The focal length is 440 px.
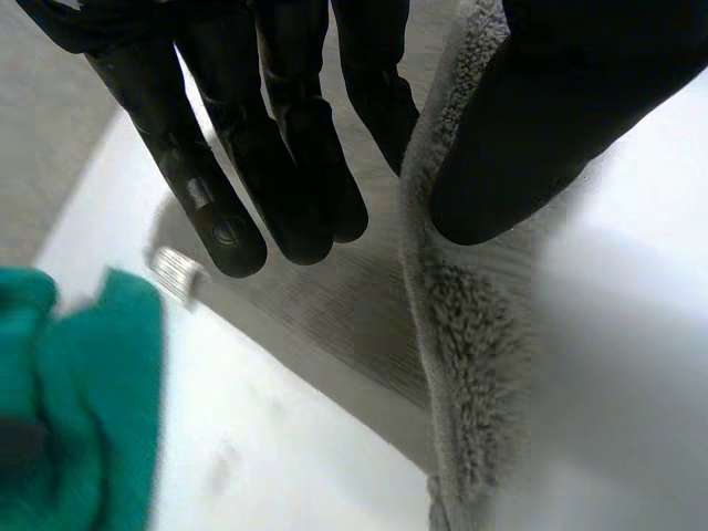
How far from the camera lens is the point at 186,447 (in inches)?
13.13

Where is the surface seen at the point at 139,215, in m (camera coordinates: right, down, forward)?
(-0.249, -0.063, 0.500)

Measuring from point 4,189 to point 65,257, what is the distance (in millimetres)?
149

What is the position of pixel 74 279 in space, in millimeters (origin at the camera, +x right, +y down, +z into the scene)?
(-337, 12, 518)

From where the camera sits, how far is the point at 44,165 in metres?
0.619

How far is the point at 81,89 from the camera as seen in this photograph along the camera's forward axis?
62.9 centimetres

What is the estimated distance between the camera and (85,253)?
52.5 centimetres

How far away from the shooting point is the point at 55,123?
0.617 metres

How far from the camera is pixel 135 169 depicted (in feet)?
1.784

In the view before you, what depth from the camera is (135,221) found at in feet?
1.638

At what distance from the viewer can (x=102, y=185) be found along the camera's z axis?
1.895 ft

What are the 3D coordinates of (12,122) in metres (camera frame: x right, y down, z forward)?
(-0.464, -0.200, 0.584)

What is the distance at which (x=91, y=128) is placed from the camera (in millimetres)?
649
